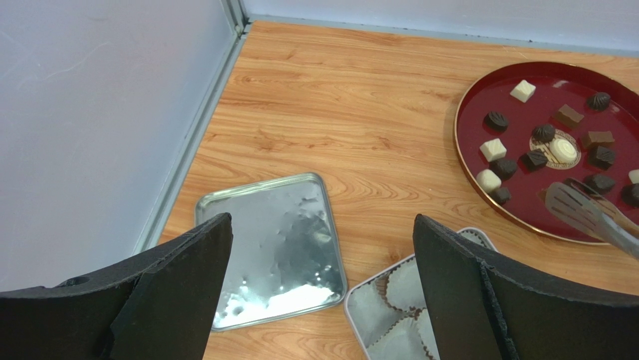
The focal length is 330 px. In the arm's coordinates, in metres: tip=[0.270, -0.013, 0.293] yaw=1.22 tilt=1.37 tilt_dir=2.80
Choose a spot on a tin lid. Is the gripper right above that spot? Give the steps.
Tin lid: at (285, 278)
Going straight down, the gripper lands at: (335, 307)
Offset right in the picture ≈ -0.063 m
Offset up in the picture ≈ 0.035 m
Picture right, in the arm's axes = (cos(yaw), sin(yaw)) = (cos(1.22), sin(1.22)) = (0.344, 0.939)
Picture up, in the arm's axes = (-sin(yaw), cos(yaw)) = (-0.939, 0.344)
Move = offset right * picture right + offset up * picture up = -0.063 * (0.344, 0.939) + 0.035 * (-0.939, 0.344) = (-0.055, -0.047) m
Goal = tip + move = (0.270, -0.013) + (-0.055, -0.047) = (0.215, -0.060) m
Length of the move = sqrt((-0.055)^2 + (-0.047)^2) = 0.072 m
Lined up (within 0.02 m)? 0.072 >= 0.02, so no
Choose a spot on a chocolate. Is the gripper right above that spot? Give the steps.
Chocolate: at (495, 120)
Going straight down, the gripper lands at: (335, 307)
Offset right in the picture ≈ 0.246 m
Offset up in the picture ≈ 0.259 m
Picture right, in the arm's axes = (cos(yaw), sin(yaw)) = (cos(1.22), sin(1.22)) = (0.344, 0.939)
Picture up, in the arm's axes = (-sin(yaw), cos(yaw)) = (-0.939, 0.344)
Move = offset right * picture right + offset up * picture up = 0.246 * (0.344, 0.939) + 0.259 * (-0.939, 0.344) = (-0.159, 0.320) m
Goal = tip + move = (0.270, -0.013) + (-0.159, 0.320) = (0.111, 0.307) m
Length of the move = sqrt((-0.159)^2 + 0.320^2) = 0.357 m
Lined up (within 0.02 m)? 0.357 >= 0.02, so no
